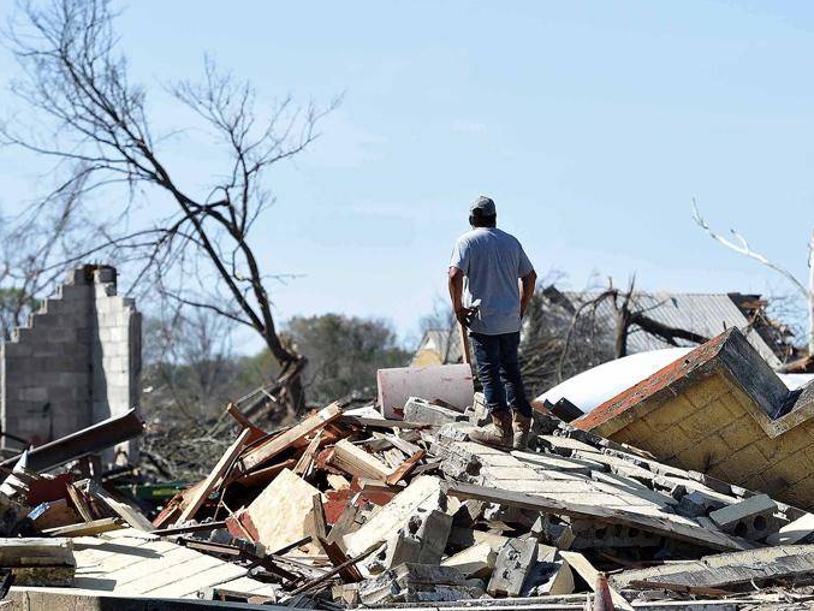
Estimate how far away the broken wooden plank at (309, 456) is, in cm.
1932.8
